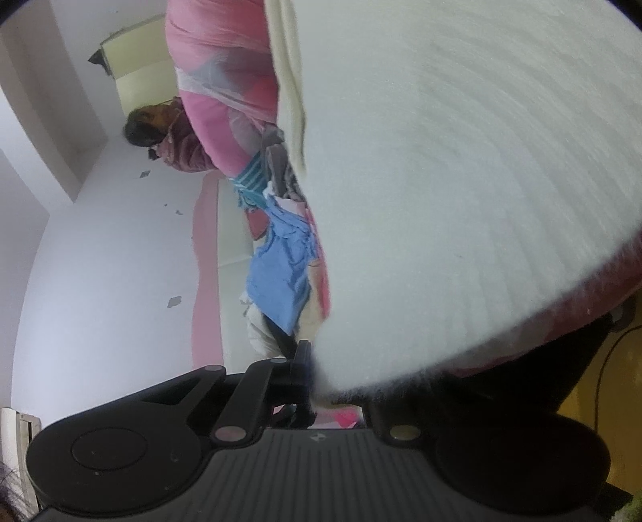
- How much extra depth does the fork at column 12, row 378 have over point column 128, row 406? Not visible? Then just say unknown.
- unknown
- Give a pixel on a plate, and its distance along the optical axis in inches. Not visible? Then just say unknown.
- unknown
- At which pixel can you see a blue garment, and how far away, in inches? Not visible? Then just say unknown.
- column 280, row 264, 24.8 in
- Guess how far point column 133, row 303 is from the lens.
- 54.4 in
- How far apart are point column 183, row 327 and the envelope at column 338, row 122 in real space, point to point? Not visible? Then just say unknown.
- unknown
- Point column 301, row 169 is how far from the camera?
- 14.5 in
